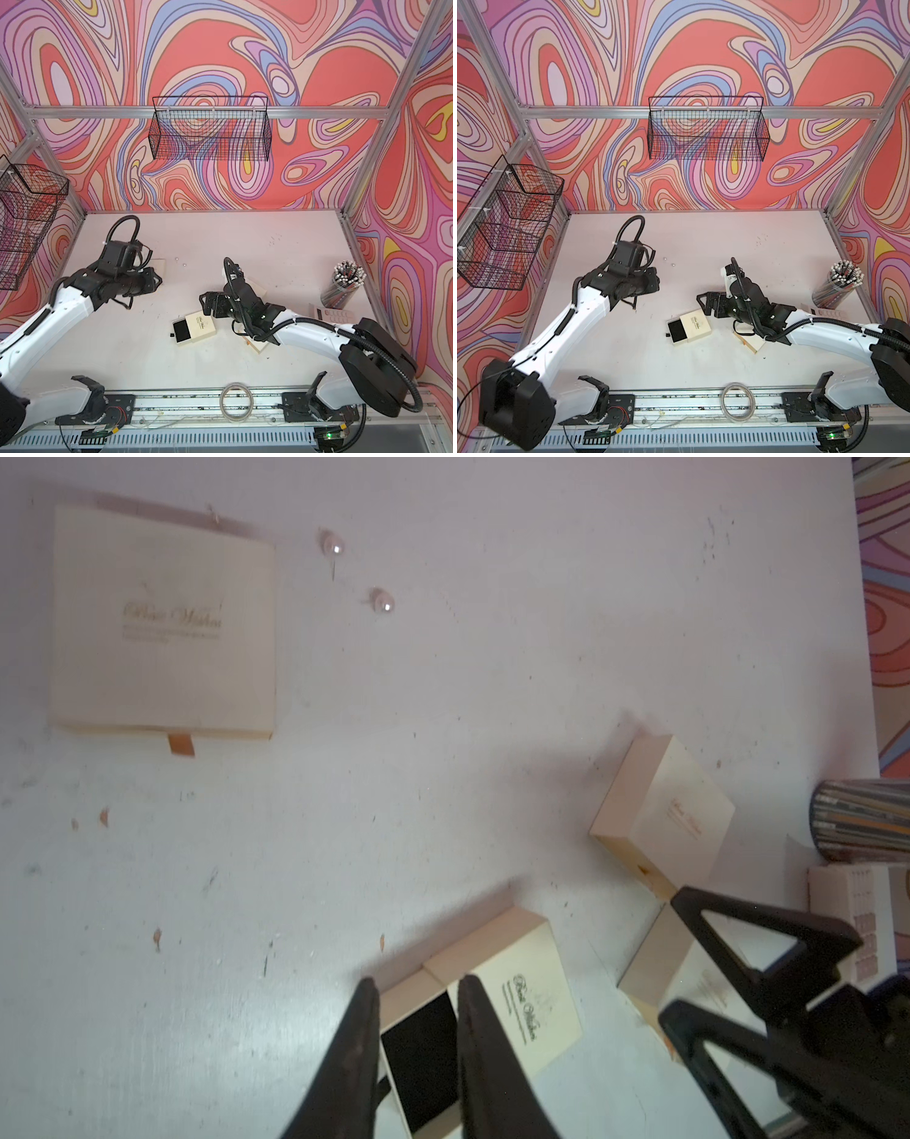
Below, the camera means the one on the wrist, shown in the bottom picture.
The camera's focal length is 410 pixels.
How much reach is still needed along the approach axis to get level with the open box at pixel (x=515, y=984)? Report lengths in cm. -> Close to 10.8 centimetres.
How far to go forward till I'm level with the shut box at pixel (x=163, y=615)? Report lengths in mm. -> Roughly 138 millimetres ahead of the tips.
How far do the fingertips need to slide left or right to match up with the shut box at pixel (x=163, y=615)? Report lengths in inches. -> Something like 4.5 inches left.
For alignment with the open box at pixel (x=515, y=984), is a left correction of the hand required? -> no
